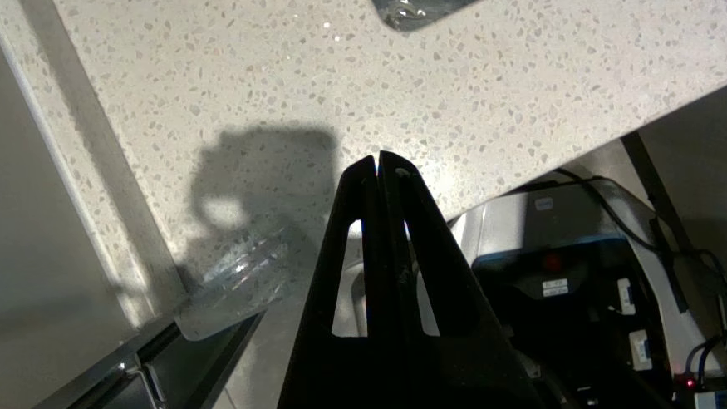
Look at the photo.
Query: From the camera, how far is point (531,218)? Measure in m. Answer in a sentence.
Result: From the viewpoint of this photo, point (531,218) is 0.980 metres away.
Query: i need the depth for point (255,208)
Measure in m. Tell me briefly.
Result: The distance between the lens and point (255,208) is 0.290 metres.
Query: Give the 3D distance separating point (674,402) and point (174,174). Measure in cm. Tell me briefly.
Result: The distance of point (674,402) from point (174,174) is about 98.5 centimetres.
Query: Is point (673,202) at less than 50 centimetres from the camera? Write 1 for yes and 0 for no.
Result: 0
